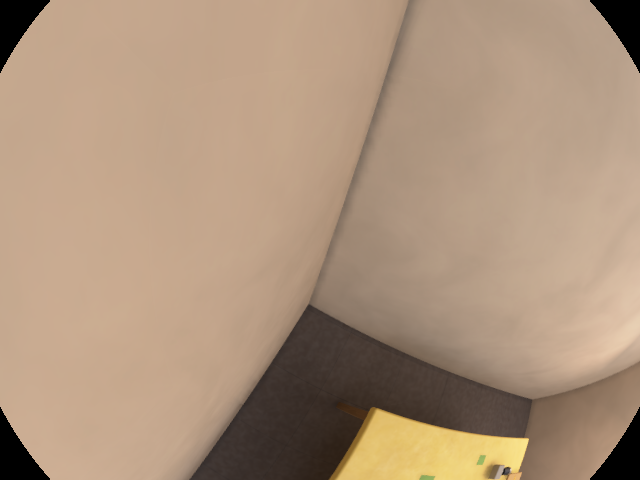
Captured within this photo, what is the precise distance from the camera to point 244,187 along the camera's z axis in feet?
0.633

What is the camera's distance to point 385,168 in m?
0.610

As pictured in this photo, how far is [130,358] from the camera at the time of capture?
0.120 meters

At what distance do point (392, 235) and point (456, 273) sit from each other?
0.310 m

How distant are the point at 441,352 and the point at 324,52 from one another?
1.692m

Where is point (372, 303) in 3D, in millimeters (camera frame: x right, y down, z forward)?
(301, 364, 1187)

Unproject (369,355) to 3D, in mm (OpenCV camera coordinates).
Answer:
(377, 880, 1468)

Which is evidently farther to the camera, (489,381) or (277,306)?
(489,381)

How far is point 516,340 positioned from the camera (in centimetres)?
77.4

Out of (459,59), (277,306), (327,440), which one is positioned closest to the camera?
(459,59)

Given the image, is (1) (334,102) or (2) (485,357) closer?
(1) (334,102)

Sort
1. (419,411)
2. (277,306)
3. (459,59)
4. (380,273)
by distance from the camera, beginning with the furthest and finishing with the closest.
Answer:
1. (419,411)
2. (380,273)
3. (277,306)
4. (459,59)

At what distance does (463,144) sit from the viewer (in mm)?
437

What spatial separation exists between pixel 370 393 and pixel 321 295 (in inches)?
33.24

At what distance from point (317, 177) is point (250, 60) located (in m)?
0.270

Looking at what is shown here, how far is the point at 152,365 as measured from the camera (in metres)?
0.153

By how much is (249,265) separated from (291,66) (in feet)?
0.813

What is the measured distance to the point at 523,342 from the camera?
75.1cm

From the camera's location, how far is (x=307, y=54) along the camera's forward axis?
0.501 ft

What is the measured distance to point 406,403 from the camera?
124.9 centimetres

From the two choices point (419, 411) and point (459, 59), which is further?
point (419, 411)

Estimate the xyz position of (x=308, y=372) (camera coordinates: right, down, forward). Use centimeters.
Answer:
(-8.1, 93.3, 133.5)

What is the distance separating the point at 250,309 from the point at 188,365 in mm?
169
